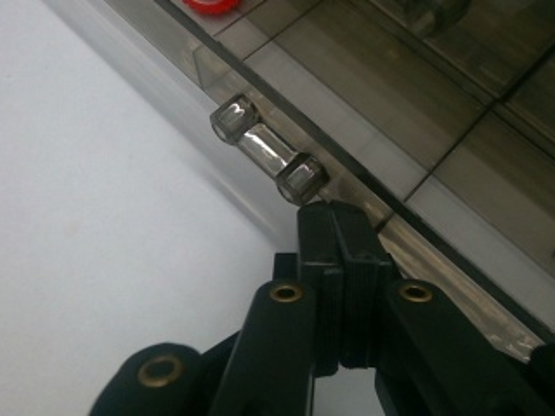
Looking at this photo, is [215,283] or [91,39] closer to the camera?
[215,283]

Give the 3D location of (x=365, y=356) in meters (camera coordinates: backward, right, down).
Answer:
(-0.069, 0.016, 0.027)

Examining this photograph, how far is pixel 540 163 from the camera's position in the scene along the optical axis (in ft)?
0.39

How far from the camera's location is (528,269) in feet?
0.36

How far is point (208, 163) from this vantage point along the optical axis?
0.12 meters

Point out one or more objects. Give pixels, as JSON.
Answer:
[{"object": "small clear bar handle", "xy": [267, 162]}]

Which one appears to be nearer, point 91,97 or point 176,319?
point 176,319

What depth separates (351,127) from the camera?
0.411ft

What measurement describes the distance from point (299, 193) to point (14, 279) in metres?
0.08

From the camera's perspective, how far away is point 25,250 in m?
0.11

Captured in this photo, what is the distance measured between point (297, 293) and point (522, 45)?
0.07m

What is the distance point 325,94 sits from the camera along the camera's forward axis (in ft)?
0.42

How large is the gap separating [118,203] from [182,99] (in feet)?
0.13

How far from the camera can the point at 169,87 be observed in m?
0.13

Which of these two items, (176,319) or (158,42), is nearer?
(176,319)

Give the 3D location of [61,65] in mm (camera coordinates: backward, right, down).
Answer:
(-129, -73, -49)

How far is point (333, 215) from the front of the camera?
0.09m
